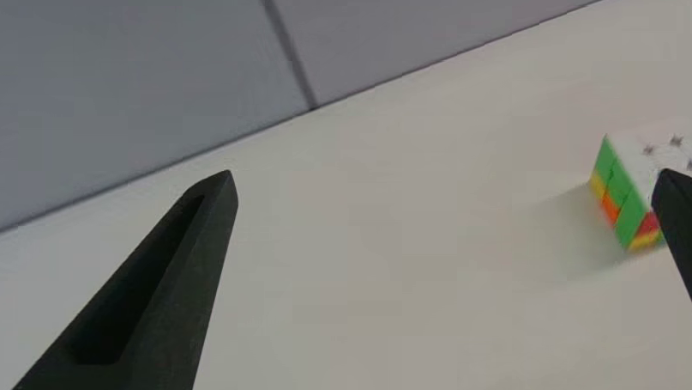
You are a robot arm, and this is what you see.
### Does the camera see the point at (x=442, y=234) at a greater distance than the point at (x=149, y=212)?
nope

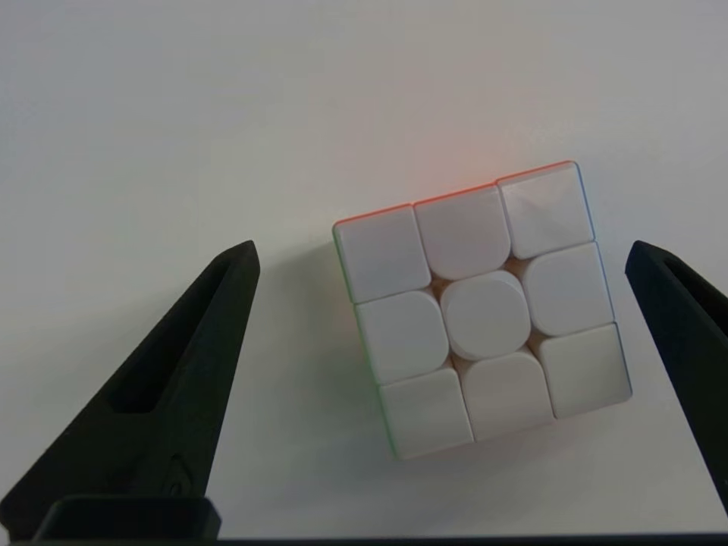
### Does the camera see the point at (x=241, y=309) at a greater distance than the point at (x=67, y=381)?
nope

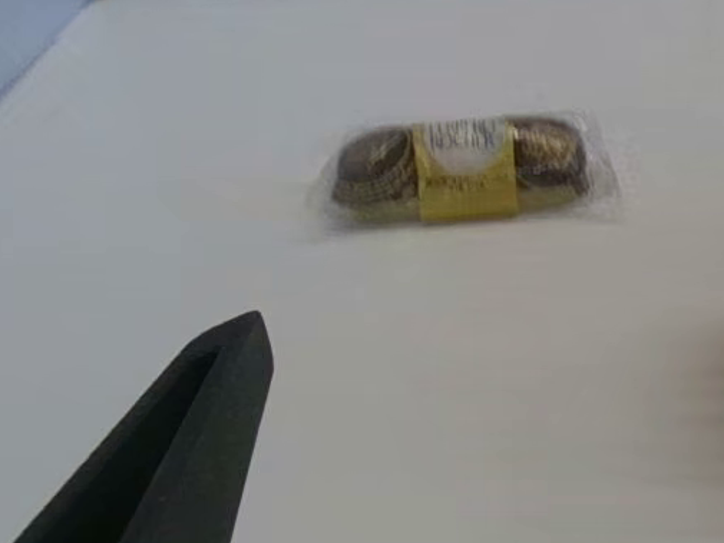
### Does the camera see the point at (x=86, y=344) at a greater distance than the point at (x=217, y=202)?
nope

